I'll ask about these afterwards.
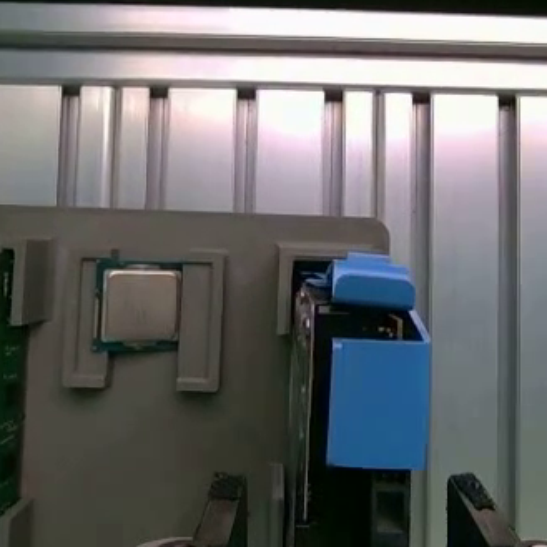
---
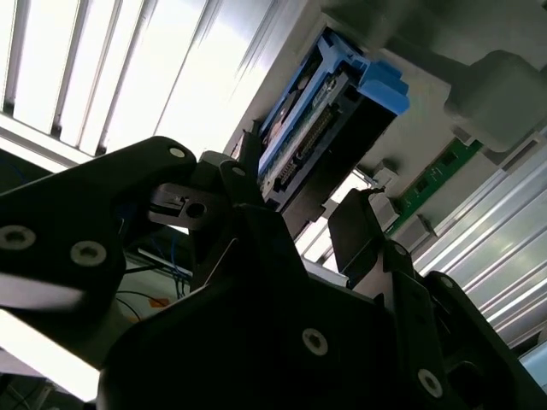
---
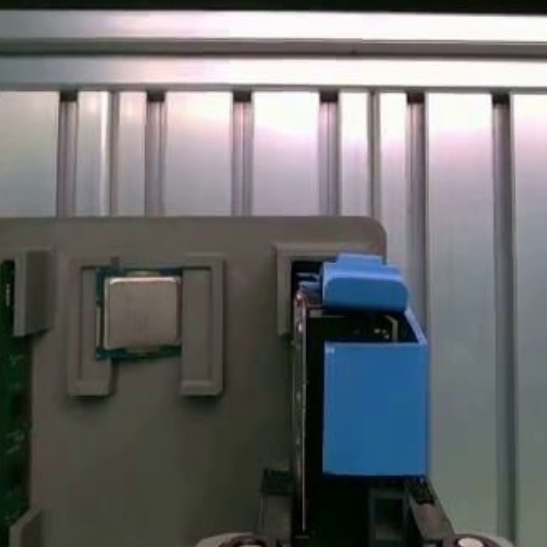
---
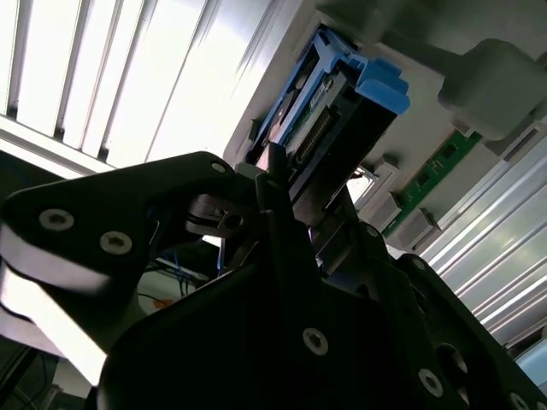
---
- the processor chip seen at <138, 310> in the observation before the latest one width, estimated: 3 centimeters
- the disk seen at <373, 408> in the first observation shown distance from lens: 13 centimeters
